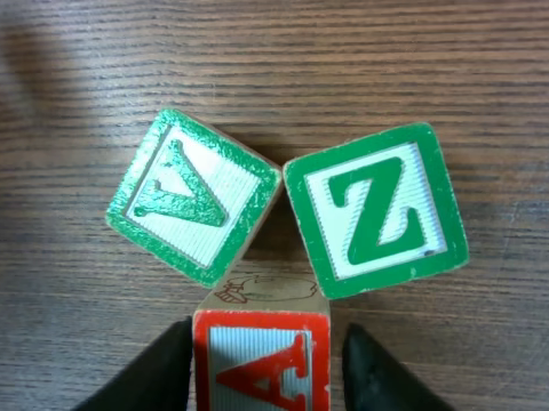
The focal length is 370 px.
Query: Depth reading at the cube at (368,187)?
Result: 0.074 meters
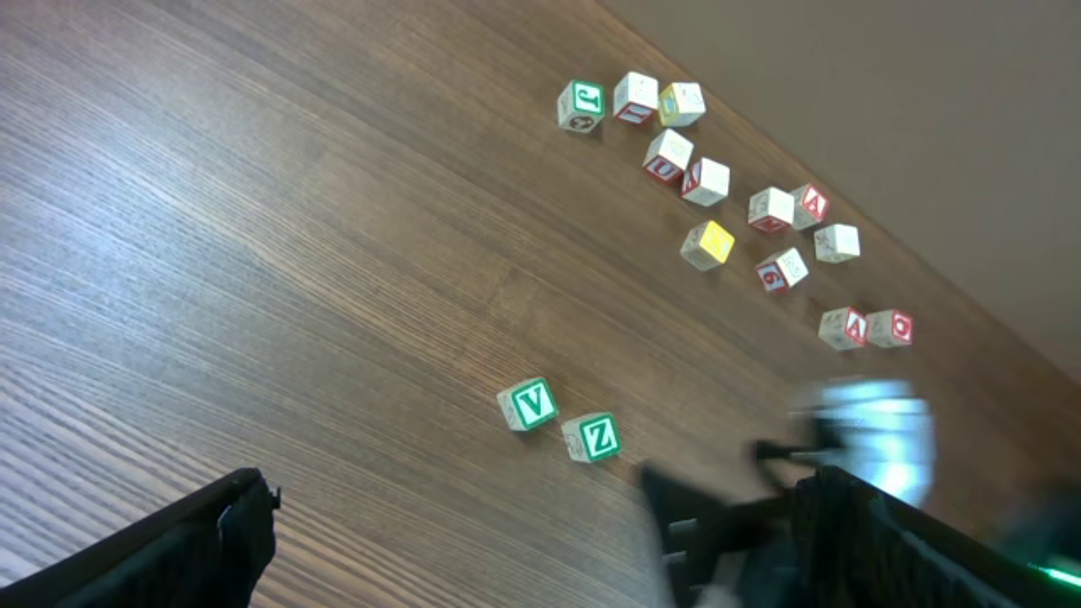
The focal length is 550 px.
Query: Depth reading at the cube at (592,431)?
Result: 0.405 meters
